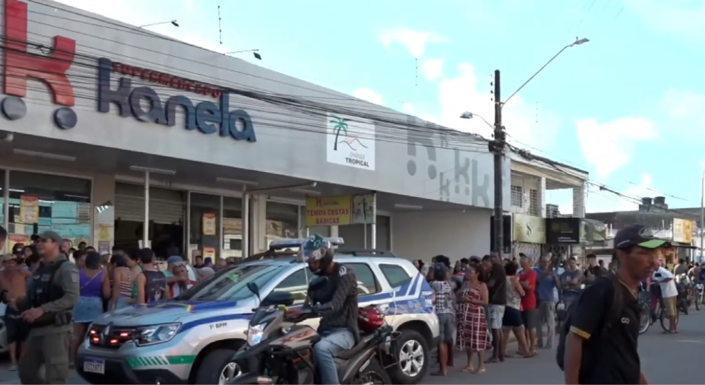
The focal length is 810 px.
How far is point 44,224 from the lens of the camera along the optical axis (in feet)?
53.5

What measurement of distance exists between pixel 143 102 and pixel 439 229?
15044 millimetres

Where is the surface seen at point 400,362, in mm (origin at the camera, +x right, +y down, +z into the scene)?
(612, 2151, 10219)

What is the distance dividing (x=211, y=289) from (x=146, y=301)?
1932 mm

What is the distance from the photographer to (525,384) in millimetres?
10789

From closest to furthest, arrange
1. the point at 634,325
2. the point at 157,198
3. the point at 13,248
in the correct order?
1. the point at 634,325
2. the point at 13,248
3. the point at 157,198

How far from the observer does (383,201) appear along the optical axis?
2430 cm

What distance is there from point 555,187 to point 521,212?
236 inches

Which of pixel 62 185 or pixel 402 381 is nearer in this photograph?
pixel 402 381

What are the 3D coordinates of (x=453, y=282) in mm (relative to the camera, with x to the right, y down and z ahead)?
(1686, 1493, 13500)

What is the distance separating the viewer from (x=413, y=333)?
1042 cm

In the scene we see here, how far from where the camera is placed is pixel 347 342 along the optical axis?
25.0ft

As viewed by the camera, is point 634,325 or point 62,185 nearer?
point 634,325

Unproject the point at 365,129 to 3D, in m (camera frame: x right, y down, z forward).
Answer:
(0.33, -1.58, 20.42)

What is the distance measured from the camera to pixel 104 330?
8633 millimetres

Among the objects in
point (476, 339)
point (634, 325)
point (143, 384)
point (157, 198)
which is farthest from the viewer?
point (157, 198)

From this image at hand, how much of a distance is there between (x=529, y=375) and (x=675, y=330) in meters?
8.21

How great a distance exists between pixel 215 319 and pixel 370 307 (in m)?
1.73

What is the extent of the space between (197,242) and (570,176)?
19918mm

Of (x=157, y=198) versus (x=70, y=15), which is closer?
(x=70, y=15)

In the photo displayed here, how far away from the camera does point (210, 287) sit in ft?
32.0

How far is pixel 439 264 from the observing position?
12.6 metres

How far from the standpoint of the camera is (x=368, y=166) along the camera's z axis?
2050 centimetres
